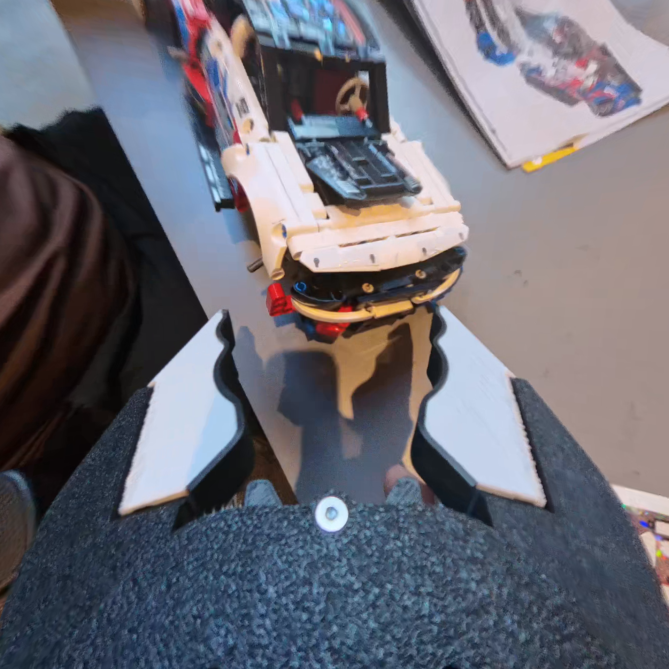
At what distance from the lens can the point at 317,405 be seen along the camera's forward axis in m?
0.183

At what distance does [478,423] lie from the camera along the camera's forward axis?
0.074 metres

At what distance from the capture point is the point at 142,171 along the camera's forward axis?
0.763 ft

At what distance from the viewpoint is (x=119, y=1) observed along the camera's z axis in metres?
0.287

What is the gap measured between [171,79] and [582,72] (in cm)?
37.1

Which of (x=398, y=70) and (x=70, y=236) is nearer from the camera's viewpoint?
(x=70, y=236)

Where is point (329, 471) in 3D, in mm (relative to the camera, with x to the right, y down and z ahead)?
(-3, 84, 172)

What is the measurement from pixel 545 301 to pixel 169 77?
375 millimetres

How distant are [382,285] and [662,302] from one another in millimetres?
214

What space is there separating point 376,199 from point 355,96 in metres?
0.083

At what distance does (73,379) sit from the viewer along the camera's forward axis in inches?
9.65

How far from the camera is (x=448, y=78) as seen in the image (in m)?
0.255

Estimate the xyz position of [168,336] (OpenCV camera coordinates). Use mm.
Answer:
(-170, 2, 288)

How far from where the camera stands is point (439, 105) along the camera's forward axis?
24.7 centimetres

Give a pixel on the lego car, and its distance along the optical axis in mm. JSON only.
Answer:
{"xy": [347, 202], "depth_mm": 126}

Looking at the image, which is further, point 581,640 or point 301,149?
point 301,149

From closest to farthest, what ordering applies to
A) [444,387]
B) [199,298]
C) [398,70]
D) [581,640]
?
[581,640] → [444,387] → [199,298] → [398,70]

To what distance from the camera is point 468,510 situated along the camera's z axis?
0.206 feet
